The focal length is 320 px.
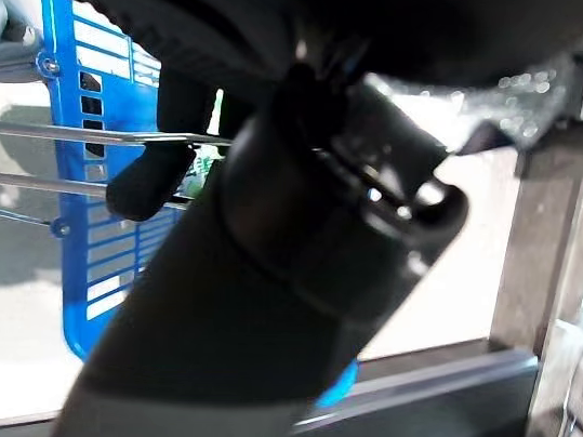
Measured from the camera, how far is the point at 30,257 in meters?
0.485

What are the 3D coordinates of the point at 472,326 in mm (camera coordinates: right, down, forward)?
(480, 286, 834)

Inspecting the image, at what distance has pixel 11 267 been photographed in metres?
0.479

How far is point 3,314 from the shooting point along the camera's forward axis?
1.592 ft

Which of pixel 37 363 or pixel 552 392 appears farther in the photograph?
pixel 552 392

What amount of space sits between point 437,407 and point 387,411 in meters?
0.126

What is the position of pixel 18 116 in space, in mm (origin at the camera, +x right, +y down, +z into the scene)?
(-364, -137, 452)

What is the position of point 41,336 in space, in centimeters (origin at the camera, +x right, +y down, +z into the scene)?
(-37.6, 17.9, 50.6)

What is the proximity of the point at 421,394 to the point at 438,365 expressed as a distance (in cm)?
14.9

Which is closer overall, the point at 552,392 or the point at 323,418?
the point at 323,418

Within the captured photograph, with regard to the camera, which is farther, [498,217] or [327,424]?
[498,217]

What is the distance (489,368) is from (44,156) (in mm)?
913

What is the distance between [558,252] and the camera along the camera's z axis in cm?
70.7

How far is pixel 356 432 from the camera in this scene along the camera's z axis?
0.572 meters

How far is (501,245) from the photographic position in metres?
0.817

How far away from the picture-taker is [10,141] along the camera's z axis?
0.455 metres

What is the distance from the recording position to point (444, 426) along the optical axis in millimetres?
651

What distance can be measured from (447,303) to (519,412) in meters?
0.303

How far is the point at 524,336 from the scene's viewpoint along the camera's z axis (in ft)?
2.548

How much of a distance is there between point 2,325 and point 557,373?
1.136 metres

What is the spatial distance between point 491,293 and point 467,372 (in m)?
0.262
